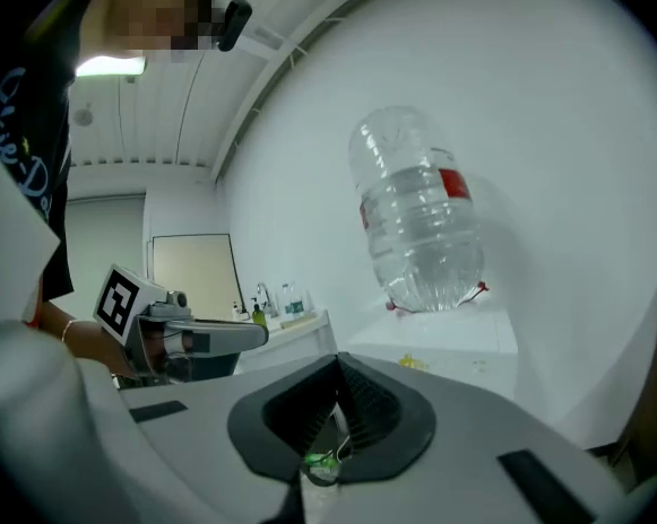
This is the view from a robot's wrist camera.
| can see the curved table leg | No. |
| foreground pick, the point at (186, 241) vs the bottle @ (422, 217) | The bottle @ (422, 217). |
